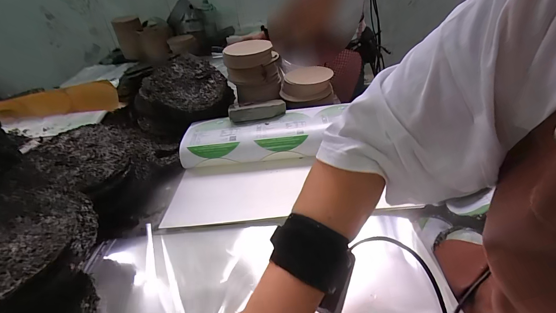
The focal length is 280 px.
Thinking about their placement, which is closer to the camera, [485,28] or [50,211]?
[485,28]

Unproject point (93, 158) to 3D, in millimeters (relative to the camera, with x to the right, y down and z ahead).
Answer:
(-379, 5, 585)

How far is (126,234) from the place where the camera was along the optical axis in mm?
562

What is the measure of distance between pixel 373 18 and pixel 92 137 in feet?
3.300

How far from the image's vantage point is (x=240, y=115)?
73.4 centimetres

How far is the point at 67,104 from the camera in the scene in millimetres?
1018

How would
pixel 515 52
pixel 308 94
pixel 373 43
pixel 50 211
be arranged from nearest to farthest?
pixel 515 52, pixel 50 211, pixel 308 94, pixel 373 43

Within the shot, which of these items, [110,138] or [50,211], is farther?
[110,138]

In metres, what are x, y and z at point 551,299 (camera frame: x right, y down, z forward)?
(0.159, 0.083, 0.165)

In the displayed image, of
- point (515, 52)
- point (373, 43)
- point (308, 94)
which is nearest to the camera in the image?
point (515, 52)

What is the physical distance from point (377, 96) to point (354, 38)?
34.65 inches

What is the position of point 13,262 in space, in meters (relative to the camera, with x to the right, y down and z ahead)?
(-0.343, 0.137, 0.370)

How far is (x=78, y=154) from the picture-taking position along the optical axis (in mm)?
596

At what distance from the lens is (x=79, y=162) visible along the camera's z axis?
1.904 ft

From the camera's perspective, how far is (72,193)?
49.0 centimetres

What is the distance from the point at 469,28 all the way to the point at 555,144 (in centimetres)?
9.4

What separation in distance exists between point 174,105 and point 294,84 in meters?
0.343

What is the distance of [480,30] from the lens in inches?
7.53

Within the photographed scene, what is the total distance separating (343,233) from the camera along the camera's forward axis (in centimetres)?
28.4

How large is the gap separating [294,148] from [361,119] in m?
0.392

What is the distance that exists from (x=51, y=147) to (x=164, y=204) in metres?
0.266

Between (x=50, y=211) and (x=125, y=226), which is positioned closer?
(x=50, y=211)

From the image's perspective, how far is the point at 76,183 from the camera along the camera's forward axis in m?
0.539
